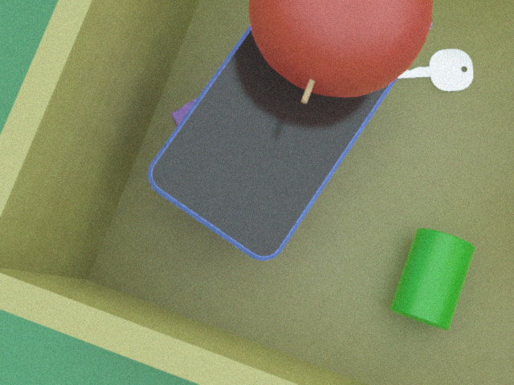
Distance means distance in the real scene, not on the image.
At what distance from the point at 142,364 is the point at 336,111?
0.182 metres

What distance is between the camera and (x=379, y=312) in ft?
1.358

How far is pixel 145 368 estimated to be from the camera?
41.3 cm

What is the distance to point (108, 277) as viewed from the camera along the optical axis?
415 mm

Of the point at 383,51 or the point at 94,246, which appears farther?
the point at 94,246

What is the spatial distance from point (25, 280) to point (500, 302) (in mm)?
273

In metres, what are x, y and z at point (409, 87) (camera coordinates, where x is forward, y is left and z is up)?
(0.434, -0.091, 0.062)

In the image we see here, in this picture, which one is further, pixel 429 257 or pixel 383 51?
pixel 429 257

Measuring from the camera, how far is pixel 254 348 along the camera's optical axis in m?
0.354

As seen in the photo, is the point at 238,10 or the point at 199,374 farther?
the point at 238,10

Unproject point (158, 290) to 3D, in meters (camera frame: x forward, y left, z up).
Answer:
(0.415, 0.056, -0.056)

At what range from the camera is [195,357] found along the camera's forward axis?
246 millimetres

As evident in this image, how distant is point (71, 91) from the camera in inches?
10.94

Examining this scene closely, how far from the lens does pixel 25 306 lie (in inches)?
9.77

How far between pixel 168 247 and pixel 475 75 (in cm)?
20.8

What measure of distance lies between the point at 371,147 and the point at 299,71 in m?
0.136

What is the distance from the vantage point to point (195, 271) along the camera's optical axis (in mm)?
416

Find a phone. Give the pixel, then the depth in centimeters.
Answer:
[257,151], 34.6 centimeters
